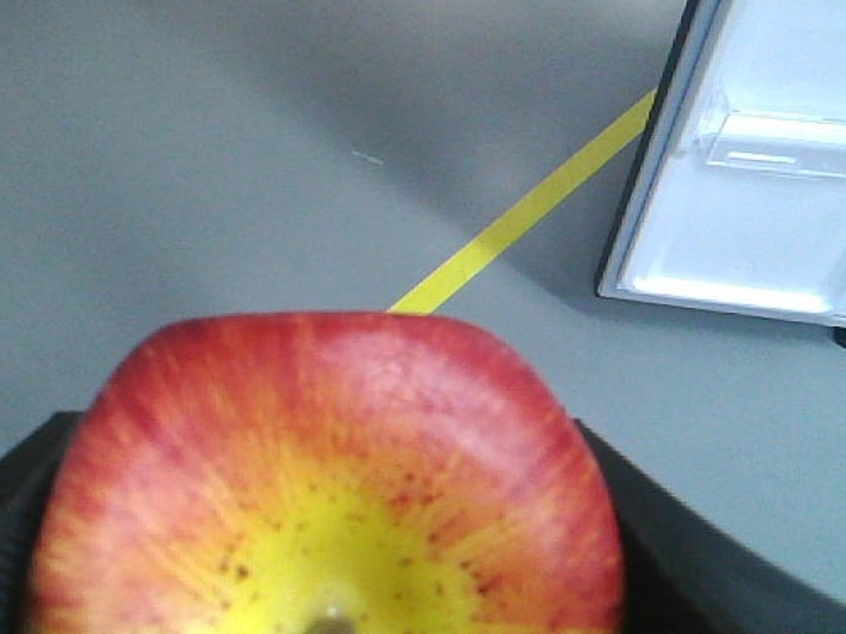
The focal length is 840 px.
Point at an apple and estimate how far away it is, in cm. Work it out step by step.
Location: (310, 505)
Edge pixels: (46, 506), (610, 506)
Apparent size = 610 - 46 = 564 px
True size: about 6.0 cm
Distance from the camera = focal length * true size / apparent size = 840 * 6.0 / 564 = 8.9 cm
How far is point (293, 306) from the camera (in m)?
1.393
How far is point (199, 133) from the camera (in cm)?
168.1
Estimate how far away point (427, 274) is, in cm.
142.0
